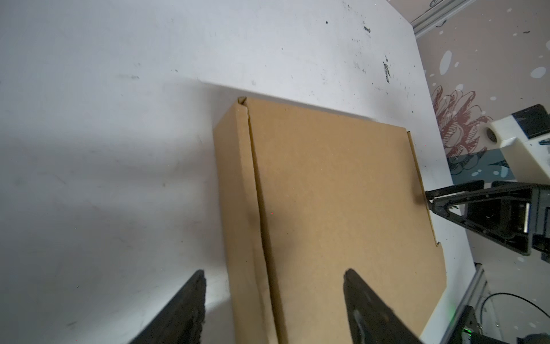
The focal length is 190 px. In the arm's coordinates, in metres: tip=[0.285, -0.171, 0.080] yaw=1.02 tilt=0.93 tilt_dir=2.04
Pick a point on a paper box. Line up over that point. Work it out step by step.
Paper box: pixel (327, 193)
Going straight down, the gripper lands at: (219, 261)
Gap right in the picture ≈ 0.070 m
Gap up in the picture ≈ 0.048 m
Picture right, in the arm's axes = (cos(yaw), sin(yaw)) = (cos(1.02), sin(1.02)) = (0.523, 0.852)
Picture up, in the arm's axes = (-sin(yaw), cos(yaw)) = (-0.852, 0.523)
Move = gap right * picture right + gap up * picture up = 0.070 * (0.523, 0.852) + 0.048 * (-0.852, 0.523) = (-0.004, 0.085) m
New position = tip + move = (0.285, -0.171) + (-0.004, 0.085) = (0.281, -0.086) m
Length of the move = sqrt((-0.004)^2 + 0.085^2) = 0.085 m
Already lined up (within 0.02 m)? 0.085 >= 0.02, so no
